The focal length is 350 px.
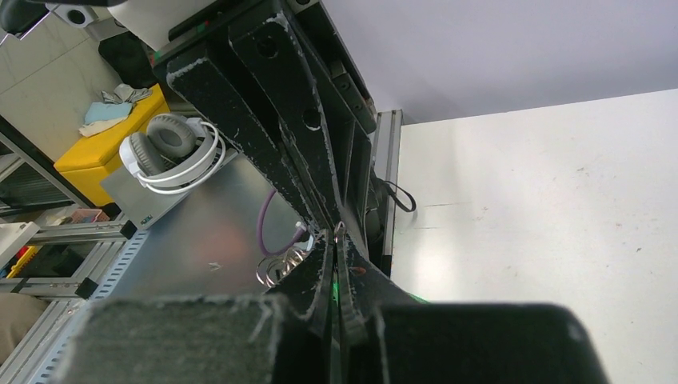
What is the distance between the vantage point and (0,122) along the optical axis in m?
1.924

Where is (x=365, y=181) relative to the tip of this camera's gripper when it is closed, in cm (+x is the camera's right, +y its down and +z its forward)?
(1.5, -2.5, 3.6)

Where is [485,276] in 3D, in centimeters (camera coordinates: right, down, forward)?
(17.0, 9.5, 40.1)

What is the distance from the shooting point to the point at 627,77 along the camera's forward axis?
57.9 cm

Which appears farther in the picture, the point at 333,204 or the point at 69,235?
the point at 69,235

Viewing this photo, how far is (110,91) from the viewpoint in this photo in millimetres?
2515

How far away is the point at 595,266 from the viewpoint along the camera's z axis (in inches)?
14.68

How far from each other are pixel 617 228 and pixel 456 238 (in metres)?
0.179

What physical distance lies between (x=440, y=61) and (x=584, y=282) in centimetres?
42.9

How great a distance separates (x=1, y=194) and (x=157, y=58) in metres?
3.414

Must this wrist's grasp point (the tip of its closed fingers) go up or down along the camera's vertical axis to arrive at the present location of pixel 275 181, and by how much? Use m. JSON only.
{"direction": "up", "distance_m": 0.024}

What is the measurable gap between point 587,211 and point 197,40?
47.2 centimetres

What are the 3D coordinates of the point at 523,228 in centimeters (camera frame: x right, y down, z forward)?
(23.0, 4.2, 43.0)

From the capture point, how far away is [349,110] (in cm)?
17.4

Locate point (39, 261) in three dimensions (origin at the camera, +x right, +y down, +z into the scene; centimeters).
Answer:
(-59.5, 13.1, 67.8)

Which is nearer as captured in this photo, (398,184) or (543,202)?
(543,202)

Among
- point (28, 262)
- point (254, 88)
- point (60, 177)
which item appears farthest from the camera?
point (60, 177)

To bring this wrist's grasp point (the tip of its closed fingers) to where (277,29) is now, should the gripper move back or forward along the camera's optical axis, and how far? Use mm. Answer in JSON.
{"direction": "back", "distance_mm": 34}

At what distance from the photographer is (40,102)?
2076mm

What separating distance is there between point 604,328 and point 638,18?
47.8cm

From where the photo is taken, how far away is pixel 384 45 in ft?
2.028

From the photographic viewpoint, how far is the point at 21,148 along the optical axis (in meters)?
2.030

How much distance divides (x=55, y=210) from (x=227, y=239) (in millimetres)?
2694

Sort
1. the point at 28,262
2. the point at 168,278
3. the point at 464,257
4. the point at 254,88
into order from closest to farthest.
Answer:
the point at 254,88 < the point at 464,257 < the point at 168,278 < the point at 28,262

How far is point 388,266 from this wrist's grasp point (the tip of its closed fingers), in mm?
316

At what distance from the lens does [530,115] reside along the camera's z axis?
0.576m

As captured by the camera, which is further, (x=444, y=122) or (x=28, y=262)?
(x=28, y=262)
